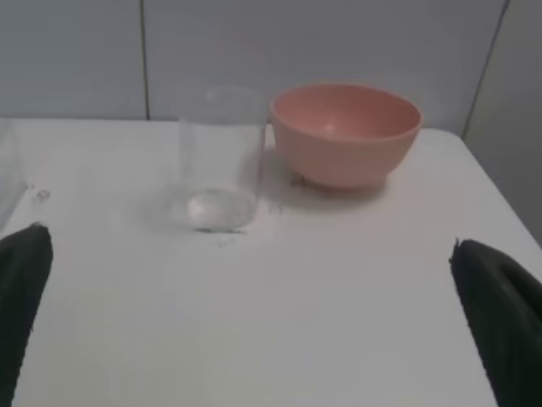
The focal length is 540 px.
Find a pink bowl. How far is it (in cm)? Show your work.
Position in the image: (334, 152)
Opposite edges: (276, 135), (416, 135)
Size in pixels = 416 − 276 = 140 px
Actual size ≈ 12.6 cm
Distance from the camera = focal length × actual size ÷ size in pixels = 540 × 12.6 ÷ 140 = 48.6 cm
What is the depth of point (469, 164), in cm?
60.4
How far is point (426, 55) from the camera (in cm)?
62.4
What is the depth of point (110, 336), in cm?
39.1
